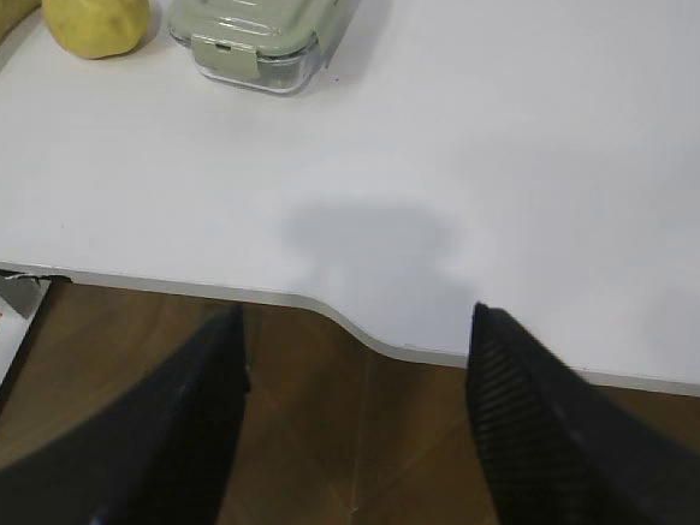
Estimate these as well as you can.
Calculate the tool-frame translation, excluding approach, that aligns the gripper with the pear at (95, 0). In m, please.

Left by 0.170 m, then up by 0.045 m.

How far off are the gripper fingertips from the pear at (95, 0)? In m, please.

Approximately 0.380 m.

